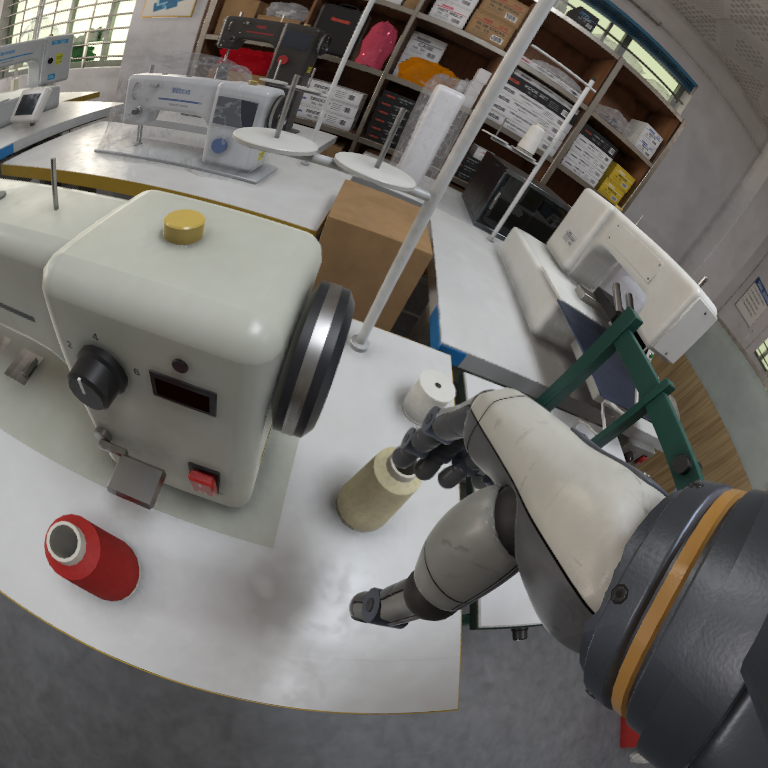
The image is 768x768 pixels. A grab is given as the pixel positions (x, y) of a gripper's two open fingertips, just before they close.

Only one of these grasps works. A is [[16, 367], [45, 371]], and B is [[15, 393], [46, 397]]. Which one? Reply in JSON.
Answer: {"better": "A", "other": "misses"}

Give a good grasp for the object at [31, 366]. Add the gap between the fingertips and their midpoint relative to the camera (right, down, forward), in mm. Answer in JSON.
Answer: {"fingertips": [[19, 385], [44, 354]], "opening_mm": 57, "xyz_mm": [-449, -19, 286]}

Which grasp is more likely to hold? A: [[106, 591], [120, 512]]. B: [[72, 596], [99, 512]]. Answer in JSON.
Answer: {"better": "B", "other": "slips"}

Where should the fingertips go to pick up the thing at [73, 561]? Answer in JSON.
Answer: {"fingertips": [[68, 594], [99, 513]]}

